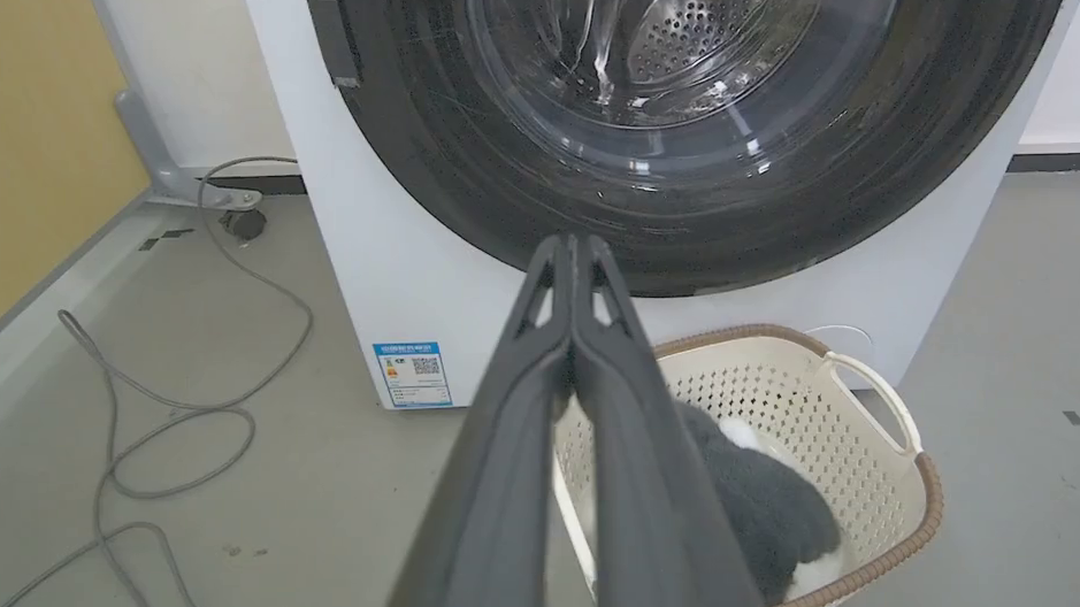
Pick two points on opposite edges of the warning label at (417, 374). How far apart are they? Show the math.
Real span ~ 6.8 cm
Edge pixels: (383, 376), (444, 373)
Apparent span = sqrt((444 - 383)**2 + (376 - 373)**2) = 61 px
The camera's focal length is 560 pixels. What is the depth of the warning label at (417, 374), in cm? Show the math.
Distance from the camera = focal length * real span / apparent span = 560 * 6.8 / 61 = 62.4 cm
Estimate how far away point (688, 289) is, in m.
0.506
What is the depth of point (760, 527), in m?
0.441
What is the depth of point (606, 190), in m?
0.476
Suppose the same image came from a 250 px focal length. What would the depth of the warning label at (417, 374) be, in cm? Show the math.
Distance from the camera = focal length * real span / apparent span = 250 * 6.8 / 61 = 27.9 cm
